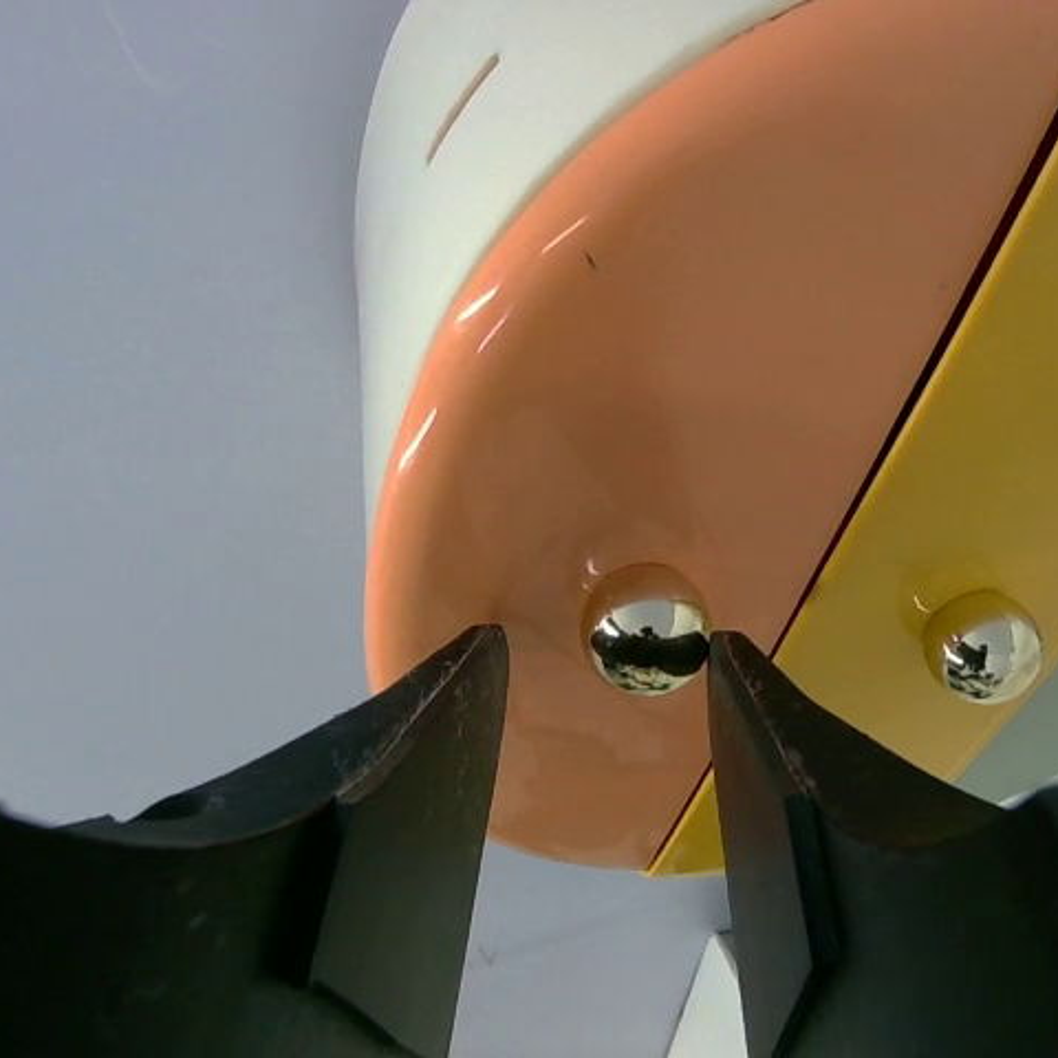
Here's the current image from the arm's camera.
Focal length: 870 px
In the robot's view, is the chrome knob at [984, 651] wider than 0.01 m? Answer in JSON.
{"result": true}

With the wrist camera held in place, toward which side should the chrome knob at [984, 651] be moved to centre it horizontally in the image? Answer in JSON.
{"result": "left"}

